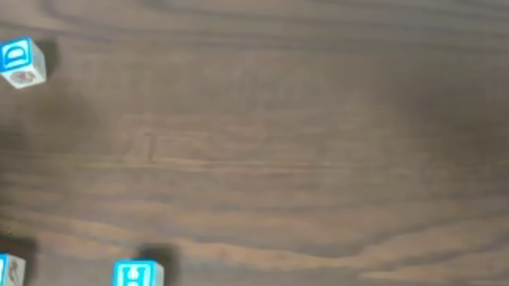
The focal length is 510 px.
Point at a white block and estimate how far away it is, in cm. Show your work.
Position in the image: (19, 52)
Endpoints: (16, 39), (25, 86)
Apparent span = sqrt((25 - 16)^2 + (86 - 39)^2) = 48 px
Actual span ≈ 4.1 cm
Depth = focal length * actual span / apparent span = 510 * 4.1 / 48 = 43.6 cm
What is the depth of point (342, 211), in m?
0.39
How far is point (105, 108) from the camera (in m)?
0.44
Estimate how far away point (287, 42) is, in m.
0.44
